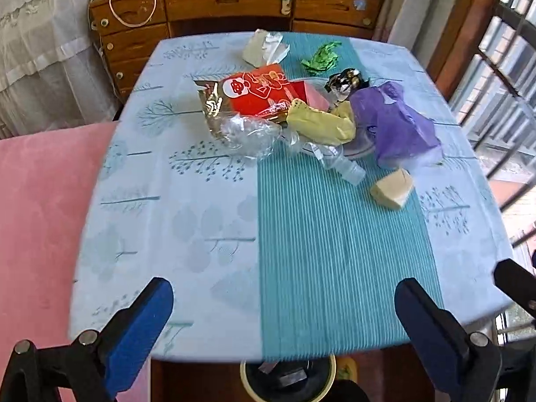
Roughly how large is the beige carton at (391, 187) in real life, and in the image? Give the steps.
Real size: about 4.8 cm
Opposite edges: (384, 176), (403, 207)
Apparent size = sqrt((403 - 384)^2 + (207 - 176)^2) = 36 px
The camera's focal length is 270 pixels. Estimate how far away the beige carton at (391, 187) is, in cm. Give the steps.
Depth = focal length * real size / apparent size = 270 * 4.8 / 36 = 36.0 cm
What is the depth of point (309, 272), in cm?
30.1
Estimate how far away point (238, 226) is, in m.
0.323
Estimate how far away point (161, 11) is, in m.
0.781
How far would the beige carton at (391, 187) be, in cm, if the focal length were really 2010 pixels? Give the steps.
Depth = focal length * real size / apparent size = 2010 * 4.8 / 36 = 268.0 cm
